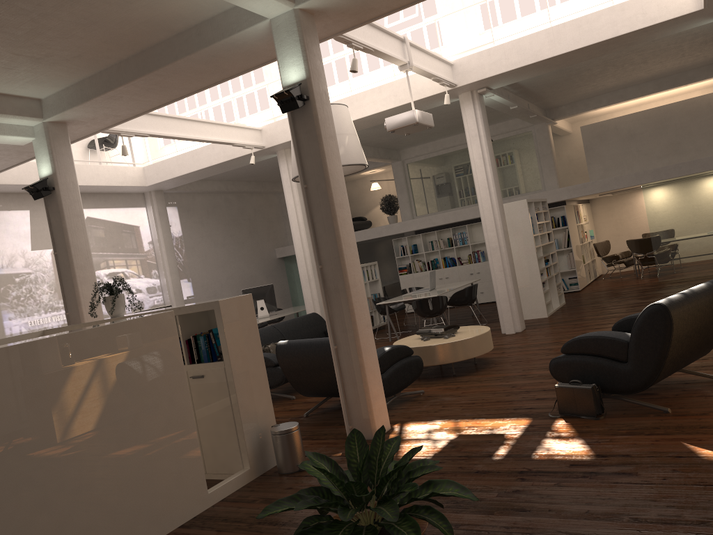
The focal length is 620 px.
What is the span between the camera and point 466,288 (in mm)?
14061

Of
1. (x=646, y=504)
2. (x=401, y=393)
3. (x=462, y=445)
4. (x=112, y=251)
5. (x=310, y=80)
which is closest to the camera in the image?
(x=646, y=504)

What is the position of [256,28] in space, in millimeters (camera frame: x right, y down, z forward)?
(-1195, -2853, 7387)

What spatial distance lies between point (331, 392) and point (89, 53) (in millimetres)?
5470

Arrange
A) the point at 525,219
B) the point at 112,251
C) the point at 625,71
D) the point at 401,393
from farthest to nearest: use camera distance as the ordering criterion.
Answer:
1. the point at 112,251
2. the point at 625,71
3. the point at 525,219
4. the point at 401,393

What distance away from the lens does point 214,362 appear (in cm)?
655

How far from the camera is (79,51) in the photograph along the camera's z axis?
7884 mm

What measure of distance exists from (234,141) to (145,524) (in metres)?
9.52

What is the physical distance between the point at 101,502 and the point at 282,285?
17352 millimetres

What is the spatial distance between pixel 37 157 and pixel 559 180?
14.0 meters

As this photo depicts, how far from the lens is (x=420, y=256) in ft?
66.5

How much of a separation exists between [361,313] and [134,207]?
11.8m

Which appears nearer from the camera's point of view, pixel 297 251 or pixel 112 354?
pixel 112 354

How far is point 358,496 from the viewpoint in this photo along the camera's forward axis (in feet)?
11.9

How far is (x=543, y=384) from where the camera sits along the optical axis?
26.6ft

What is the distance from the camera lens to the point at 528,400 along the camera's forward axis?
7533mm

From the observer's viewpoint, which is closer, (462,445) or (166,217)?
(462,445)

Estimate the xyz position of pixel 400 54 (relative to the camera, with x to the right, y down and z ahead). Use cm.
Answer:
(71, -340, 987)

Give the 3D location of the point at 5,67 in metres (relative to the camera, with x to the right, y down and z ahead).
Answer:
(-4.52, -2.58, 7.95)

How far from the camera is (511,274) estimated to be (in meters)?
12.6

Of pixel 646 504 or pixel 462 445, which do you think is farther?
pixel 462 445

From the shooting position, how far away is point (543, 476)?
5.17 metres

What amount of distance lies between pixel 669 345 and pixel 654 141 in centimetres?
1313
